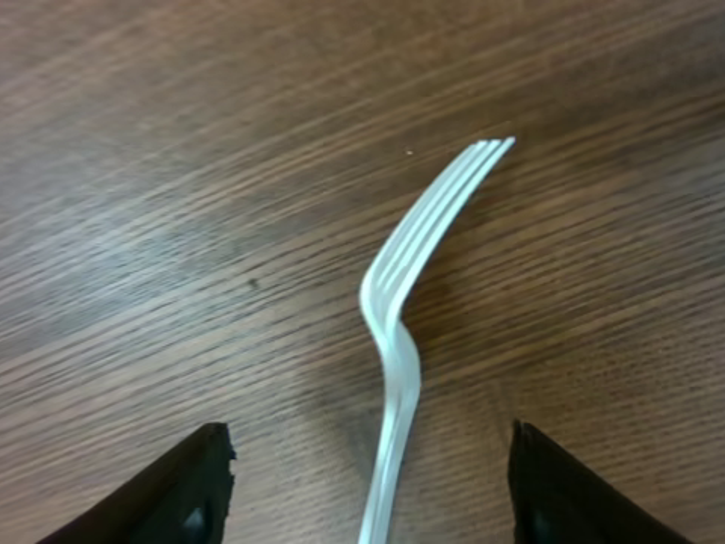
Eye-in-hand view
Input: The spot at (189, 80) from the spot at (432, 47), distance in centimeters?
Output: 6.1 cm
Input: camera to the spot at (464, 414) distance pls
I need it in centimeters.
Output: 12.2 cm
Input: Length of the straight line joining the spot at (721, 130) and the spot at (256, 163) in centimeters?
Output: 11.0 cm
